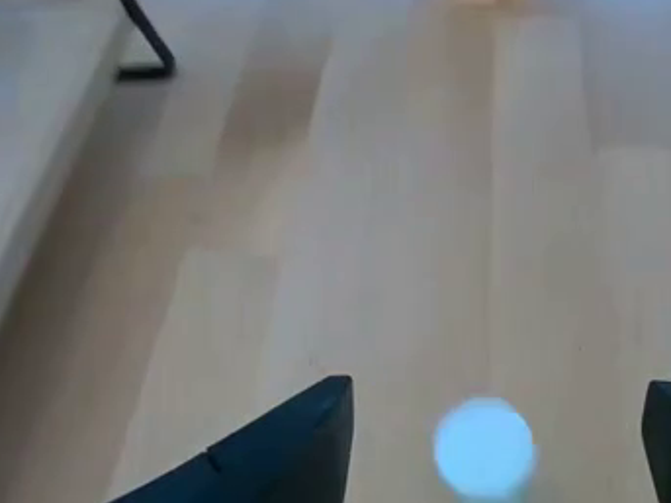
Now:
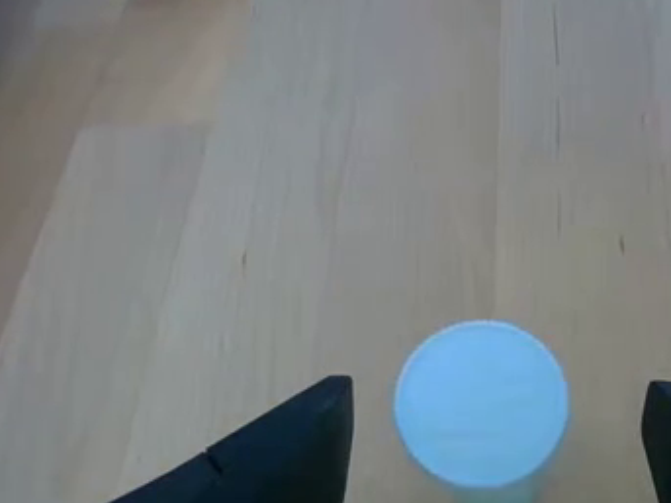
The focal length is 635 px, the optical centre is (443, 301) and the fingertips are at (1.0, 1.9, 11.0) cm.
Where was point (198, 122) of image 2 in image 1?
[271, 252]
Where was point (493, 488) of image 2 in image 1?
[487, 500]
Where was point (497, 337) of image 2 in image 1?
[495, 412]
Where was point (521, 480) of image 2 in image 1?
[507, 494]
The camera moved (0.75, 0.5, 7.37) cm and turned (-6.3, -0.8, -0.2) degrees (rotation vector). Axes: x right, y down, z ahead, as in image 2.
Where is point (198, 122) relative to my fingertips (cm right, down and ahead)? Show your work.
In image 1: (271, 252)
Lens distortion: small
Without the rotation = (271, 252) rotated by (6.3, 0.8, 0.2) degrees = (278, 181)
Shift in x = 278 - 198 = 80 px
Pixels from centre = 278 - 443 = -165 px
Depth = (focal length × move right - pixels from centre × move ahead) / shift = (635 × 0.75 - (-165) × 7.37) / 80 = (476.25 - (-1216.05)) / 80 = 1692.3 / 80 = 21.2 cm
Right of the camera = (x - centre x) × depth / focal length = (198 - 443) × 21.2 / 635 = -8.2 cm
Down from the camera = (y - centre y) × depth / focal length = (122 - 301) × 21.2 / 635 = -6.0 cm
From the fingertips = (right, down, depth) - fingertips = (-8.2, -6.0, 21.2) - (1.0, 1.9, 11.0) = (-9.2, -7.9, 10.2) cm
Is that point where the fingertips would close? no
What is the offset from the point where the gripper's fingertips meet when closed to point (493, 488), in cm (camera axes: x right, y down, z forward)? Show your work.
In image 1: (487, 500)
Lens distortion: small
Without the rotation = (487, 500) rotated by (6.3, 0.8, 0.2) degrees = (494, 426)
Shift in y = 426 - 488 = -62 px
Pixels from centre = 426 - 301 = 125 px
Depth = (focal length × move down - pixels from centre × move ahead) / shift = (635 × 0.5 - 125 × 7.37) / (-62) = (317.5 - 921.25) / (-62) = -603.75 / (-62) = 9.7 cm
Right of the camera = (x - centre x) × depth / focal length = (493 - 443) × 9.7 / 635 = 0.8 cm
Down from the camera = (y - centre y) × depth / focal length = (488 - 301) × 9.7 / 635 = 2.9 cm
From the fingertips = (right, down, depth) - fingertips = (0.8, 2.9, 9.7) - (1.0, 1.9, 11.0) = (-0.2, 1.0, -1.3) cm
Is that point where the fingertips would close? yes
